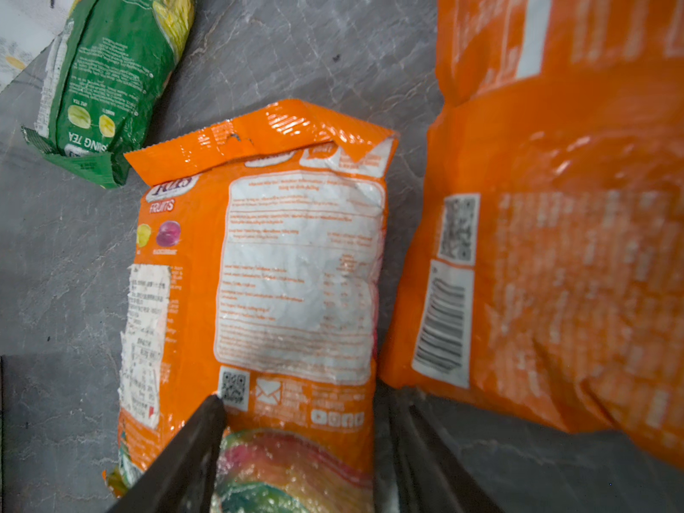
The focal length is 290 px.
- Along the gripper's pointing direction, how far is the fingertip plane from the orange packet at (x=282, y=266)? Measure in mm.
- ~21 mm.
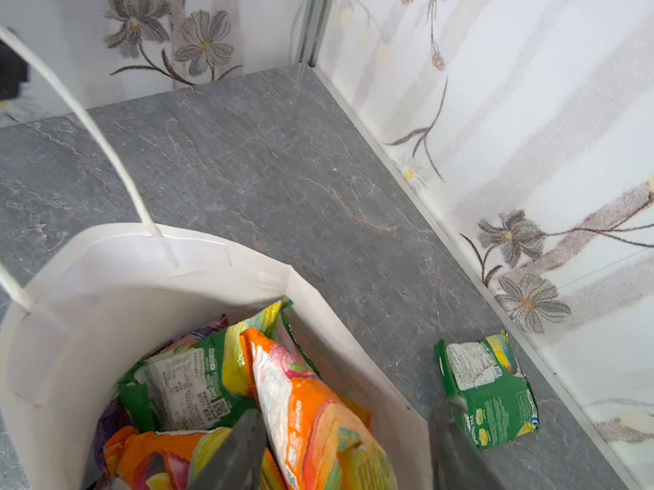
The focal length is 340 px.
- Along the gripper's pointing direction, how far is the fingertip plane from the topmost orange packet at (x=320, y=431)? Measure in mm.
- ~47 mm.
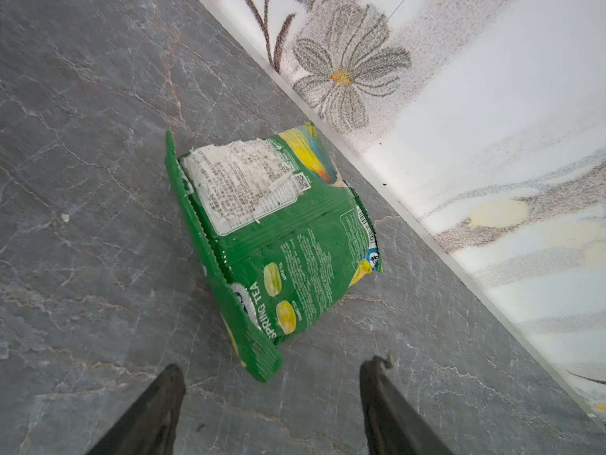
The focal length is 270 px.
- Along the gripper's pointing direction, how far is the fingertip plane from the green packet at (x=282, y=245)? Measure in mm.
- ~73 mm.
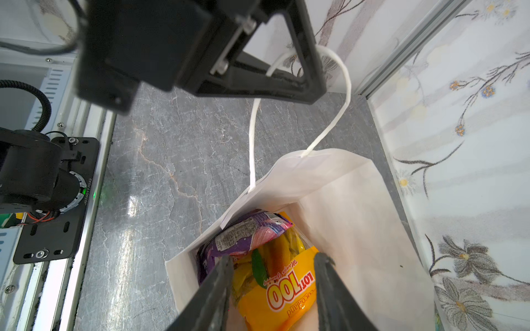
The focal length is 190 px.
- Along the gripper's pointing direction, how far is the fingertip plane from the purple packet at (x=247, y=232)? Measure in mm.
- ~123 mm.
